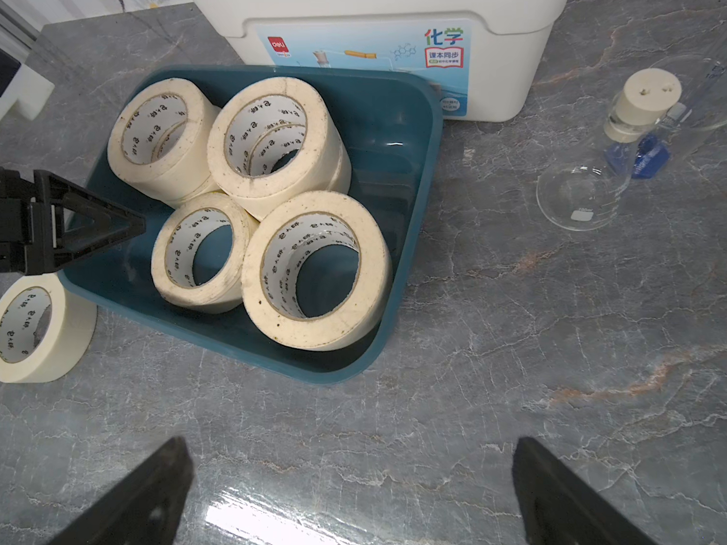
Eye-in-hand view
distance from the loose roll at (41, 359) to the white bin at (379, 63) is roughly 44.1 centimetres
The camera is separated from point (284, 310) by 25.3 centimetres.
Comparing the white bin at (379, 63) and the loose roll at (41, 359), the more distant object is the loose roll.
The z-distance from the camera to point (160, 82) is 34.4 centimetres.
